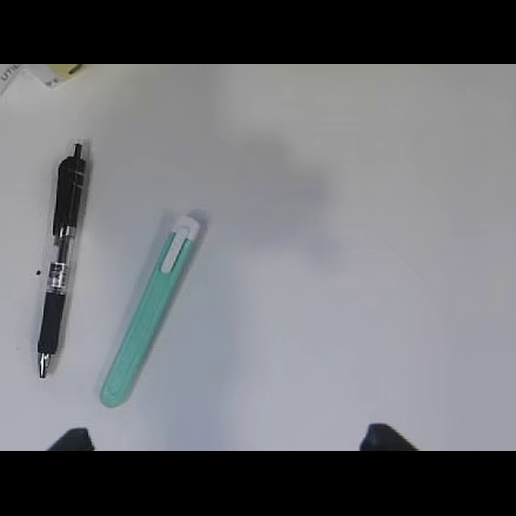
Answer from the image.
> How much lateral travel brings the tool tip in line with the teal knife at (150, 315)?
Left: 4.0 cm
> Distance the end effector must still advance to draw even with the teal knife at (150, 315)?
22.4 cm
